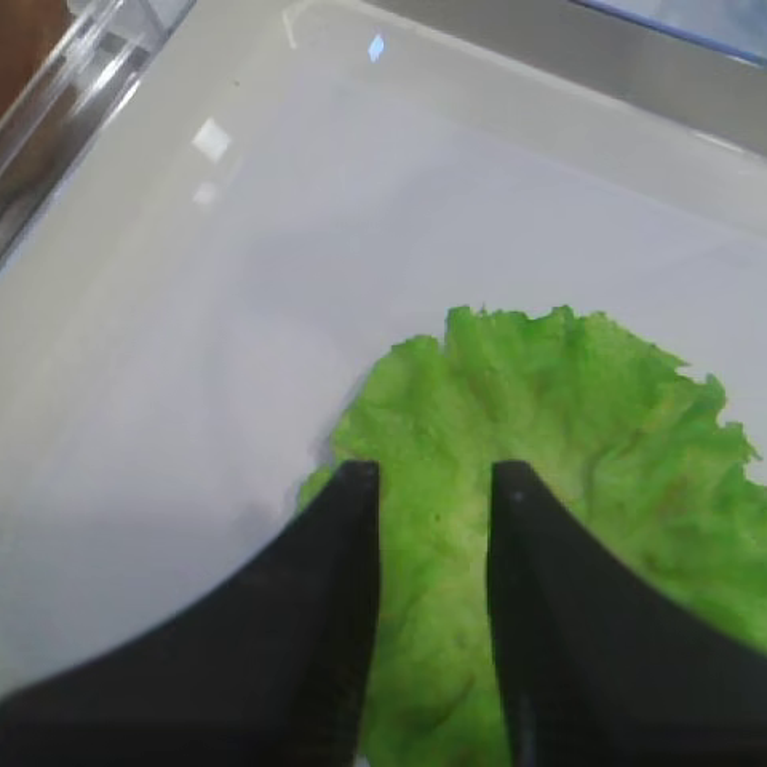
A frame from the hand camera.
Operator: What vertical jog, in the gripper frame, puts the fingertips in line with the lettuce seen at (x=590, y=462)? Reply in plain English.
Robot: It's 3.2 centimeters down in the gripper's frame.
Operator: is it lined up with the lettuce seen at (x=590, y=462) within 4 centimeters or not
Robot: nope
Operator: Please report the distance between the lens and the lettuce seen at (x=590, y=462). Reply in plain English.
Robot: Maybe 20.4 centimeters.
